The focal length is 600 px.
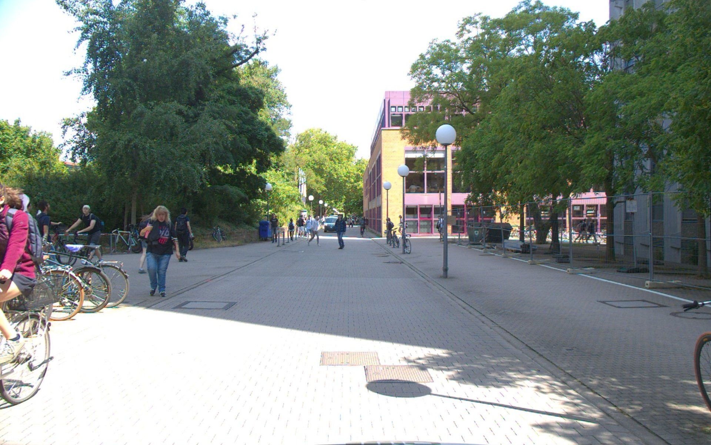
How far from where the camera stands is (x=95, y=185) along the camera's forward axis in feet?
89.3

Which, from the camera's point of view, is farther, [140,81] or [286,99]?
[286,99]

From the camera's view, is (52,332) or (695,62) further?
(695,62)

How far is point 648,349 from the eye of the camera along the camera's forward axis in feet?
22.8

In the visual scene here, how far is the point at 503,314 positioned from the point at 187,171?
18.9m

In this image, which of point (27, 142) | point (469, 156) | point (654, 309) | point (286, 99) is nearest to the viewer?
point (654, 309)

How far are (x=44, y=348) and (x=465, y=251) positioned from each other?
23.3 meters

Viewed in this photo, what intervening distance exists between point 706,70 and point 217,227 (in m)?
29.8

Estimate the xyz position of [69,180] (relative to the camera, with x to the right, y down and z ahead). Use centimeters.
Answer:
(-1342, -168, 2744)

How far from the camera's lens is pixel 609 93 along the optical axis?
1615cm

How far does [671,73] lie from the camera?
1408cm

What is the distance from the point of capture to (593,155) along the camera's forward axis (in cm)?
1634

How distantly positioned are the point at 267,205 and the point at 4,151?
2305 centimetres

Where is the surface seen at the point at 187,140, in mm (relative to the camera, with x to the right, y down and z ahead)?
(-7708, -3316, 26480)

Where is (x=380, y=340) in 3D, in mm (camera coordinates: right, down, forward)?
(246, 1484, 7647)

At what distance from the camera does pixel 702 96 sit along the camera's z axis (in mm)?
9828

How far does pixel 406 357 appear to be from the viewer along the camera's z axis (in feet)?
22.0

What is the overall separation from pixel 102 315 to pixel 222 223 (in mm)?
29390

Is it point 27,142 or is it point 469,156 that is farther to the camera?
point 27,142

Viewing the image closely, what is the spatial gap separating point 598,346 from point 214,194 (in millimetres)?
32275

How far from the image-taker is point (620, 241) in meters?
31.9

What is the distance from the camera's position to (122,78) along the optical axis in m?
24.2

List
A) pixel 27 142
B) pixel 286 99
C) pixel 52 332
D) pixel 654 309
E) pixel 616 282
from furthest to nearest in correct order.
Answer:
pixel 286 99 > pixel 27 142 > pixel 616 282 > pixel 654 309 > pixel 52 332
